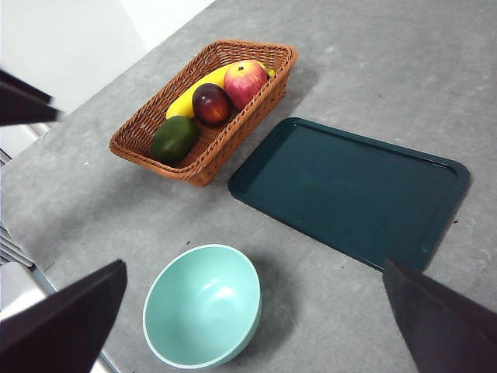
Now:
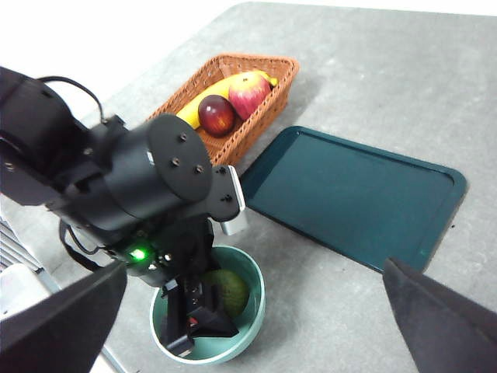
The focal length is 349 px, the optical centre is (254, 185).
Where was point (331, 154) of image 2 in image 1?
[329, 146]
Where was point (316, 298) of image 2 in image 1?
[314, 297]
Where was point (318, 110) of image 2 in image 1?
[317, 100]
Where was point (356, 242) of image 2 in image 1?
[356, 238]
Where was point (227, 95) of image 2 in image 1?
[222, 85]
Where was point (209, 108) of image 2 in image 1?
[203, 98]
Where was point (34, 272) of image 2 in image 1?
[28, 270]
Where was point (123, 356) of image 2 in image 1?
[117, 357]
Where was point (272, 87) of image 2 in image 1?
[269, 76]
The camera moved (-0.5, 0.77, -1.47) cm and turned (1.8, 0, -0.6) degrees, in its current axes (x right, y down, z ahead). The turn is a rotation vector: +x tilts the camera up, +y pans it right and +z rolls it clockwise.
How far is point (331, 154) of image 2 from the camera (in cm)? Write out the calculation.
Match in image 1: (329, 146)
Lens distortion: small
Corrected for the turn = (329, 146) rotated by (-1.8, 0, 0.6) degrees = (329, 158)
Parallax in y = 158 - 154 = 4 px, too small to triangulate
Depth: about 50.2 cm
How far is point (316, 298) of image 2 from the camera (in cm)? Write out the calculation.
Match in image 1: (314, 297)
Lens distortion: small
Corrected for the turn = (314, 297) rotated by (-1.8, 0, 0.6) degrees = (313, 310)
Parallax in y = 310 - 298 = 12 px
Pixels from centre = 310 - 185 = 125 px
Depth = (focal length * move down - pixels from centre * move ahead) / parallax = (349 * 0.77 - 125 * (-1.47)) / 12 = (268.73 - (-183.75)) / 12 = 452.48 / 12 = 37.7 cm
